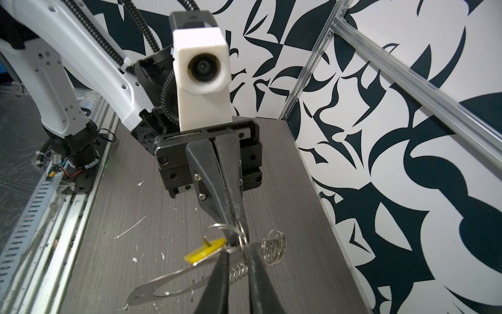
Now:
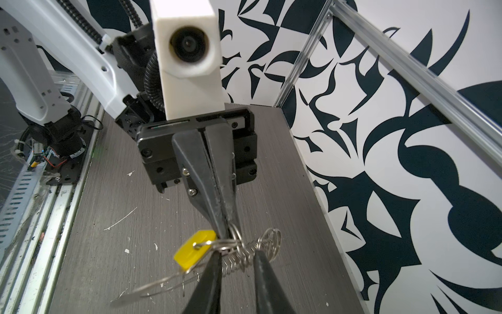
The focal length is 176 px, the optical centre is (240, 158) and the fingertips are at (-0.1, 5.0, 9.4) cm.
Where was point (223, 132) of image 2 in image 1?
[231, 142]
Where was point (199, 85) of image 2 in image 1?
[211, 101]
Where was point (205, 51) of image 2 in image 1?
[217, 72]
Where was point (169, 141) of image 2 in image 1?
[183, 150]
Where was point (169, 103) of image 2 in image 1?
[183, 116]
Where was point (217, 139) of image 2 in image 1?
[226, 148]
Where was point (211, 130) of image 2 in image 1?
[220, 140]
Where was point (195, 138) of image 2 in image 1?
[207, 146]
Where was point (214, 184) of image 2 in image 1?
[224, 187]
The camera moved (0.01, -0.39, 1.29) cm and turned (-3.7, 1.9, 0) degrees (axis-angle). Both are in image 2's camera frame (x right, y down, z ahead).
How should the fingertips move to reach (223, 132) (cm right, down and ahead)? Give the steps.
In image 1: (231, 142)
Lens distortion: small
With the camera's turn undone = (231, 142) rotated by (3.7, -1.9, 0) degrees = (225, 130)
Shift in x = 225 - 223 = 2 px, too small to triangulate
Depth: about 13.4 cm
Right of the camera = (x - centre x) * depth / focal length = (223 - 240) * 13.4 / 176 = -1.3 cm
Down from the camera = (y - centre y) * depth / focal length = (132 - 158) * 13.4 / 176 = -2.0 cm
Offset = (right, down, depth) - fingertips = (-1.3, -2.0, 13.4) - (-0.1, 5.0, 9.4) = (-1.2, -7.0, 4.0) cm
Between the fingers? no
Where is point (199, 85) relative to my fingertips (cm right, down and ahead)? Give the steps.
In image 1: (211, 101)
Lens distortion: small
With the camera's turn undone = (211, 101) rotated by (3.7, -1.9, 0) degrees = (204, 88)
Shift in x = 204 - 199 = 5 px, too small to triangulate
Depth: about 13.1 cm
Right of the camera: about -3.0 cm
Down from the camera: about -5.1 cm
Offset = (right, down, depth) - fingertips = (-3.0, -5.1, 13.1) - (-0.1, 5.0, 9.4) = (-2.9, -10.1, 3.7) cm
Between the fingers? no
